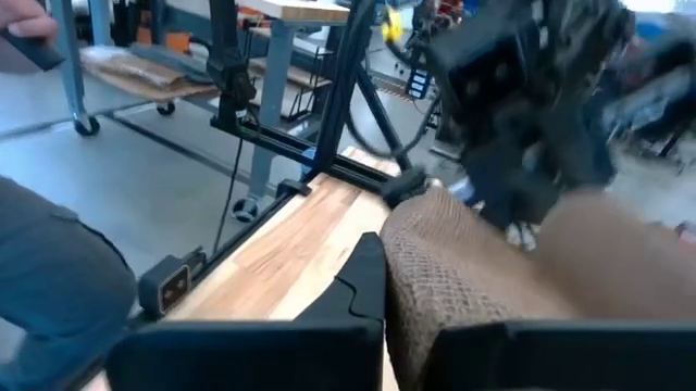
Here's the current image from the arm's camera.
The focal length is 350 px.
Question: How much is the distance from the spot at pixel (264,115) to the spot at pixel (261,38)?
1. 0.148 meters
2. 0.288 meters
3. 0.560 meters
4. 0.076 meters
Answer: 3

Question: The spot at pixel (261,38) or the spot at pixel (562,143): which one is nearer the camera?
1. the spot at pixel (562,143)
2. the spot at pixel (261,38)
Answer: 1

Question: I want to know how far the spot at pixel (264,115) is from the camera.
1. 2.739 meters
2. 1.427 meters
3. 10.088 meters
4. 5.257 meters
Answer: 2

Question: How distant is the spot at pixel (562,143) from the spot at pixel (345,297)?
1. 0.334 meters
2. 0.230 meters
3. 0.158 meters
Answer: 3

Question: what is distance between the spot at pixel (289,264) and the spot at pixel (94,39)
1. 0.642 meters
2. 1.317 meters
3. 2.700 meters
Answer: 3

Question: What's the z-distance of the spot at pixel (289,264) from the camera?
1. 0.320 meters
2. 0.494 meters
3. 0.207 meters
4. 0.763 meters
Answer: 2

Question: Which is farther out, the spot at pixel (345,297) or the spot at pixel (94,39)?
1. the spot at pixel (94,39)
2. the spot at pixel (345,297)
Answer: 1

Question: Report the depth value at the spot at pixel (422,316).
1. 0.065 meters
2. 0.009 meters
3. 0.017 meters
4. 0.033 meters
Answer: 1

